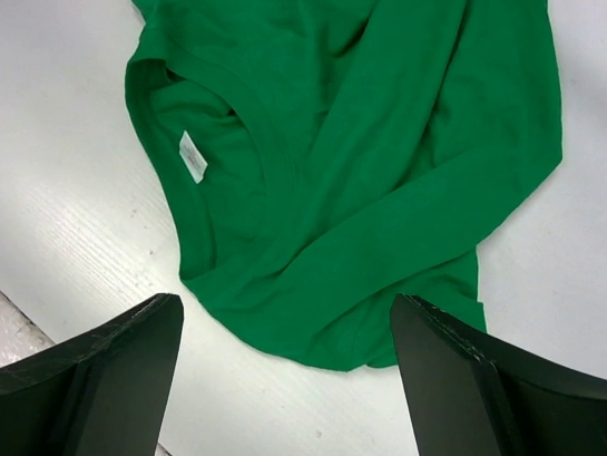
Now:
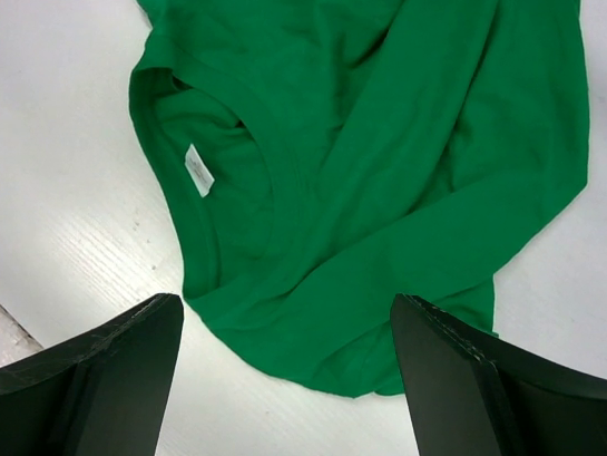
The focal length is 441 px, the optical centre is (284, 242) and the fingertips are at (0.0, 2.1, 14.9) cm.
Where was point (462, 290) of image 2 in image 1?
[446, 261]
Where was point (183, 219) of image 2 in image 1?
[178, 203]
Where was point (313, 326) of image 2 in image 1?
[305, 302]
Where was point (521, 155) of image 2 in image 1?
[497, 132]
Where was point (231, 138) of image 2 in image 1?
[223, 126]
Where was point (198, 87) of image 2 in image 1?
[191, 78]
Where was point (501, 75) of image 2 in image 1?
[475, 58]
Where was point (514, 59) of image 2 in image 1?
[486, 43]
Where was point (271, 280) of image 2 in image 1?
[264, 259]
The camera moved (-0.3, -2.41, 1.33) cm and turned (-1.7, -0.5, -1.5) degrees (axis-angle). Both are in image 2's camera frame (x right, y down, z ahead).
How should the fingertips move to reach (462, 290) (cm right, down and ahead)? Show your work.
Match in image 1: (446, 261)
Lens distortion: small
With the camera's turn undone = (446, 261) rotated by (1.7, 0.5, 1.5) degrees = (450, 252)
Shift in y = 252 - 290 = -38 px
Pixels from centre = 252 - 242 = 10 px
Depth = (focal length * move down - pixels from centre * move ahead) / shift = (441 * (-2.41) - 10 * 1.33) / (-38) = (-1062.81 - 13.3) / (-38) = -1076.11 / (-38) = 28.3 cm
Right of the camera = (x - centre x) * depth / focal length = (462 - 284) * 28.3 / 441 = 11.4 cm
Down from the camera = (y - centre y) * depth / focal length = (290 - 242) * 28.3 / 441 = 3.1 cm
Offset = (right, down, depth) - fingertips = (11.4, 3.1, 28.3) - (0.0, 2.1, 14.9) = (11.4, 1.0, 13.4) cm
Between the fingers? no
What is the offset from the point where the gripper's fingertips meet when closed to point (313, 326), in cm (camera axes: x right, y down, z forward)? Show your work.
Match in image 1: (305, 302)
Lens distortion: small
With the camera's turn undone = (305, 302) rotated by (1.7, 0.5, 1.5) degrees = (307, 289)
Shift in y = 289 - 326 = -37 px
Pixels from centre = 289 - 242 = 47 px
Depth = (focal length * move down - pixels from centre * move ahead) / shift = (441 * (-2.41) - 47 * 1.33) / (-37) = (-1062.81 - 62.51) / (-37) = -1125.32 / (-37) = 30.4 cm
Right of the camera = (x - centre x) * depth / focal length = (313 - 284) * 30.4 / 441 = 2.0 cm
Down from the camera = (y - centre y) * depth / focal length = (326 - 242) * 30.4 / 441 = 5.8 cm
Offset = (right, down, depth) - fingertips = (2.0, 5.8, 30.4) - (0.0, 2.1, 14.9) = (2.0, 3.7, 15.5) cm
Between the fingers? no
